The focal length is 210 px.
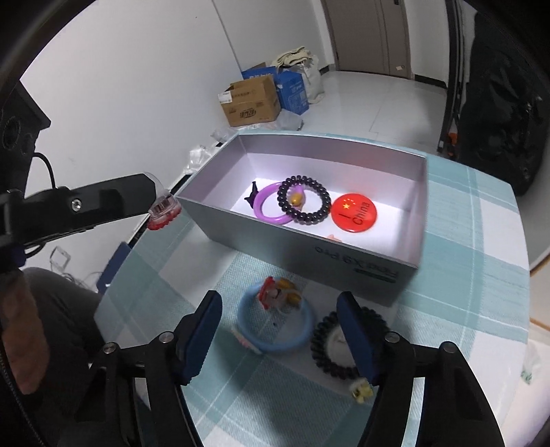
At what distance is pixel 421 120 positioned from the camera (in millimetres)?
937

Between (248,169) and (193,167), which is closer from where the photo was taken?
(248,169)

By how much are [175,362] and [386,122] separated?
132.6cm

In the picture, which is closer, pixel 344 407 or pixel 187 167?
pixel 344 407

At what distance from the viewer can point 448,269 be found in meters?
0.130

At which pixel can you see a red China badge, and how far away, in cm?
(354, 215), 17.5 cm

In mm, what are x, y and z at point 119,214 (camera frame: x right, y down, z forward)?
(-71, -10, 73)

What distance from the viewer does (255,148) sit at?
0.674 feet

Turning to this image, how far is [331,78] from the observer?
1593 mm

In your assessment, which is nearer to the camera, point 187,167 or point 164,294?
point 164,294

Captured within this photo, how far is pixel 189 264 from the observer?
197 millimetres

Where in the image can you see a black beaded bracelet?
(340, 347)

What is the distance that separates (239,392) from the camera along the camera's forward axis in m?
0.120

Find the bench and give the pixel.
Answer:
(474, 309)

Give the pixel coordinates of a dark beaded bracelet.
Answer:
(304,201)

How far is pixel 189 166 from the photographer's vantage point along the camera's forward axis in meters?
0.961

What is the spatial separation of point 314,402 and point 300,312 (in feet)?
0.220

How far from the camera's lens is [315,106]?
1.241m

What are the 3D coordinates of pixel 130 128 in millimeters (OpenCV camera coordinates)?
(-643, -470, 645)

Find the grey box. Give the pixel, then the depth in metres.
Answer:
(303, 248), 0.121 metres

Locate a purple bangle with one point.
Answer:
(270, 206)

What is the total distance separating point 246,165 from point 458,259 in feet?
0.759

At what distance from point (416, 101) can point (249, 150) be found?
1.662m
